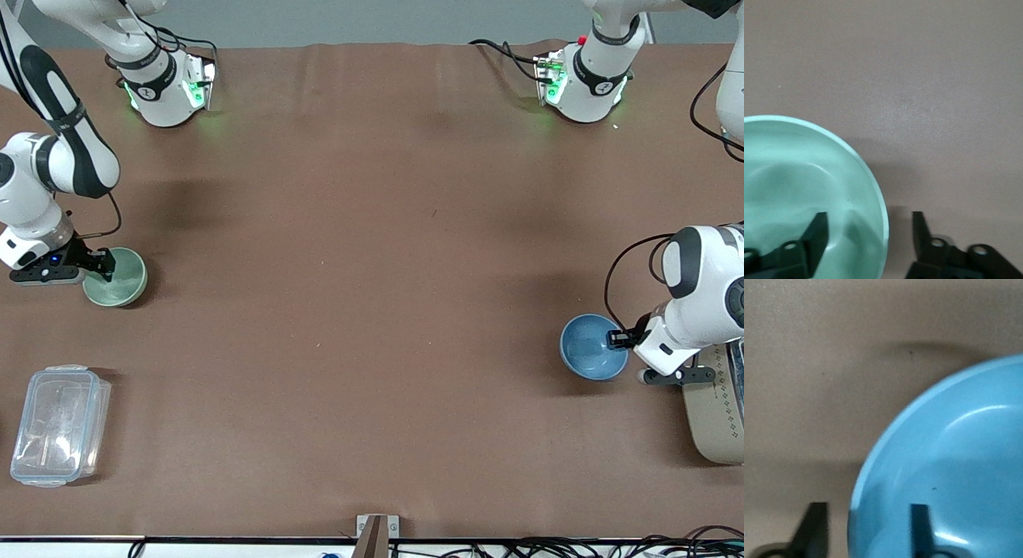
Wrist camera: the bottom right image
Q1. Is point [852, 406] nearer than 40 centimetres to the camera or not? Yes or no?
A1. yes

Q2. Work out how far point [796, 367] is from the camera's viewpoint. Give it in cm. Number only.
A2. 18.6

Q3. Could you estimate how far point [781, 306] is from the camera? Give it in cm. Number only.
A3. 17.8

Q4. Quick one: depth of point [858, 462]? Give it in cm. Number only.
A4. 19.9

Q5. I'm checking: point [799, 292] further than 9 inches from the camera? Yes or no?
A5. no

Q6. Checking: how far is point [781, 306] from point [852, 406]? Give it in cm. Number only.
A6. 5.4

